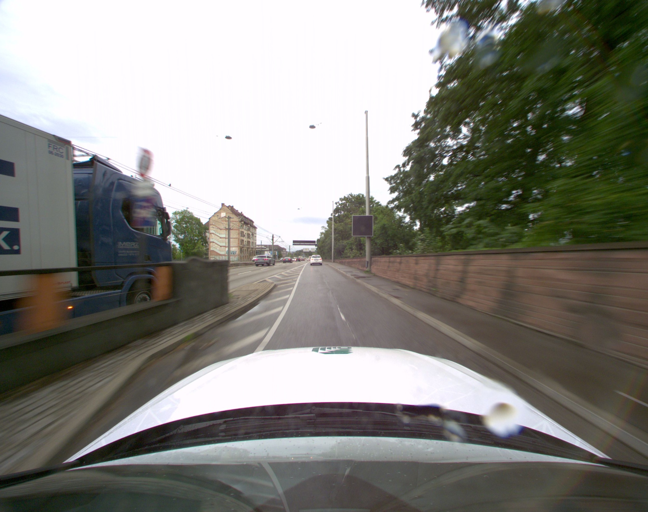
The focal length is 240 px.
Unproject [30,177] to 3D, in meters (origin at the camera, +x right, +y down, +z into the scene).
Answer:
(-6.25, -1.58, 5.08)

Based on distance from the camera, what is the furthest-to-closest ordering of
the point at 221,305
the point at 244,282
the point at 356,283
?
the point at 244,282 > the point at 356,283 > the point at 221,305

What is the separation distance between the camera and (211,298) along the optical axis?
20.6ft

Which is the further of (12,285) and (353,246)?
(353,246)

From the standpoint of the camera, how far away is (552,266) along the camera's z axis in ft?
13.4

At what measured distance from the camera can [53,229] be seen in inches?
179

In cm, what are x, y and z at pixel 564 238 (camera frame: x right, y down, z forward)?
(579, -39, 595)

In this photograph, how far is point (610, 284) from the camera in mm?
3292

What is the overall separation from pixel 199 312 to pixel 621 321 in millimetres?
7381

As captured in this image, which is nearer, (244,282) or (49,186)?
(49,186)

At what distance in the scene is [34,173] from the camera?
16.8ft

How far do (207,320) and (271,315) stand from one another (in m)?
1.56

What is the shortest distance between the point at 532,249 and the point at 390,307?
3.45 m

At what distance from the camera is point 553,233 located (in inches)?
247

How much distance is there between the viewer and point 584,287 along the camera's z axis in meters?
3.58

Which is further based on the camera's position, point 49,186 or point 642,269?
point 49,186

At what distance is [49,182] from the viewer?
4481mm

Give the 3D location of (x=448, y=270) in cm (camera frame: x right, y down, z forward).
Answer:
(361, 47, 732)

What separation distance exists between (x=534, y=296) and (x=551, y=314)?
16.1 inches

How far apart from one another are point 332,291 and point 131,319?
6.82 metres

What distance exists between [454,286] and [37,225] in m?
10.0

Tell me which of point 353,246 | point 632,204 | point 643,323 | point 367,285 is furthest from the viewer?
point 353,246

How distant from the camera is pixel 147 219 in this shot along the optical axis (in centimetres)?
483
